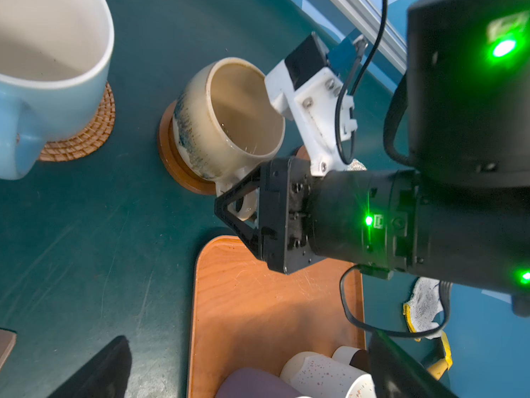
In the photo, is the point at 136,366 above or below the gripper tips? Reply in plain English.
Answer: In the photo, the point at 136,366 is below the gripper tips.
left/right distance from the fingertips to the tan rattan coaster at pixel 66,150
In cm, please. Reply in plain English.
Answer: The left/right gap between the gripper fingers and the tan rattan coaster at pixel 66,150 measures 15.0 centimetres to the left.
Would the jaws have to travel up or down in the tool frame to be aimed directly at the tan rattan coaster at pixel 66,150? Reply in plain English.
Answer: For pointing at the tan rattan coaster at pixel 66,150, the required vertical shift in the gripper's frame is up.
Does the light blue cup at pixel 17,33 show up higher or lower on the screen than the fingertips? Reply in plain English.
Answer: In the photo, the light blue cup at pixel 17,33 appears higher than the fingertips.
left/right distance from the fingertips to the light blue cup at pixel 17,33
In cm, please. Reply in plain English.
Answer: The left/right gap between the gripper fingers and the light blue cup at pixel 17,33 measures 15.1 centimetres to the left.
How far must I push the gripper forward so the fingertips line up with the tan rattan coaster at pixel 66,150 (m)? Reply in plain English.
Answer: Moving straight along its axis, the tool tip reaches the level of the tan rattan coaster at pixel 66,150 after 0.140 metres.
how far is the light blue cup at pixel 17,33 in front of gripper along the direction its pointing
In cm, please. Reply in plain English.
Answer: Depth-wise, along the approach, the light blue cup at pixel 17,33 lies in front of the fingers by 13.1 centimetres.
